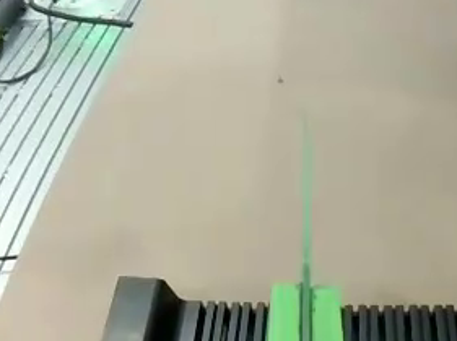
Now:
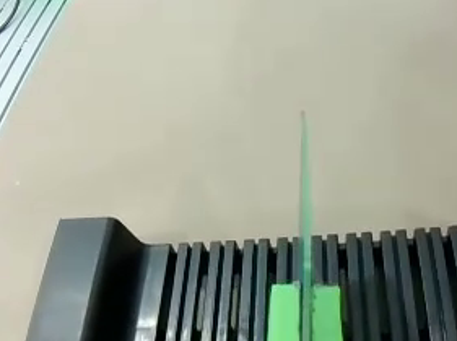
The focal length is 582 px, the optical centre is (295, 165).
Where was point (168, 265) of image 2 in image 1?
[199, 317]
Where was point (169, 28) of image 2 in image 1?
[198, 110]
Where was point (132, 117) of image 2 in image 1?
[166, 189]
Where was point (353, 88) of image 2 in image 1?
[348, 182]
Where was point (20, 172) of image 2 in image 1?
[70, 225]
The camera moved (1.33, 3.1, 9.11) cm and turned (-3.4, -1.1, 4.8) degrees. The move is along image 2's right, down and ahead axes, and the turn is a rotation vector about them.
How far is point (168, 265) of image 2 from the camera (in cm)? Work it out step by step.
In image 1: (199, 317)
Lens distortion: too large to triangulate
Estimated depth ≈ 26.2 cm
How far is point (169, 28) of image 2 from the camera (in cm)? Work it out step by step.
In image 1: (198, 110)
Lens distortion: too large to triangulate
Estimated depth ≈ 43.7 cm
